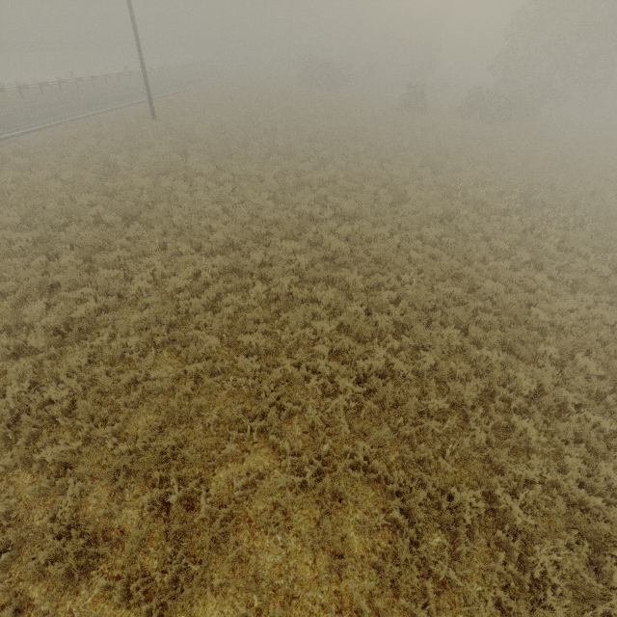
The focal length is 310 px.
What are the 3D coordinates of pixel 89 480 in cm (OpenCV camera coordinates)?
(-375, 294, 527)

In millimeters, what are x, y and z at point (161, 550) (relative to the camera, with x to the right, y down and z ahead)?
(-2262, 3730, 4746)

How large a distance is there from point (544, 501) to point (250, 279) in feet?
27.6

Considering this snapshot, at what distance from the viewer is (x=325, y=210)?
520 inches

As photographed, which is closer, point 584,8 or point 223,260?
point 223,260

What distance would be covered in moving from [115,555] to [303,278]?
7775 millimetres

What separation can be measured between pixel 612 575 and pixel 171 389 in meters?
8.34

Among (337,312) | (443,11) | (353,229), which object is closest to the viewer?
(337,312)

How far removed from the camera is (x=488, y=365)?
7.70m

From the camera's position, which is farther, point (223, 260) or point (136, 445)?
point (223, 260)

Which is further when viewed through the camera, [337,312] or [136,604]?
[337,312]

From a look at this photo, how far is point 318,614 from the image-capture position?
4352mm

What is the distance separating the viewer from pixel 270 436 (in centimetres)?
593

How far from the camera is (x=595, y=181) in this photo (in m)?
19.1

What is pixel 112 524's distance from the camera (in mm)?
4941

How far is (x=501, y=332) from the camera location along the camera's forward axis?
8.82 metres

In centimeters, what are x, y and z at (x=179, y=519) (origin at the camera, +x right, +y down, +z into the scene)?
(-201, 329, 482)

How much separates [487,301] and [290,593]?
28.5ft

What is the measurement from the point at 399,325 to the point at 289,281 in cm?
339

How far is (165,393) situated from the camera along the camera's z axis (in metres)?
6.64

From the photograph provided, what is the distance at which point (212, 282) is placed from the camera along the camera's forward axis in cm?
916

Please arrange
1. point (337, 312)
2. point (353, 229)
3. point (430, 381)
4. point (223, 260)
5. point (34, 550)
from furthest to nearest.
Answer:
point (353, 229), point (223, 260), point (337, 312), point (430, 381), point (34, 550)
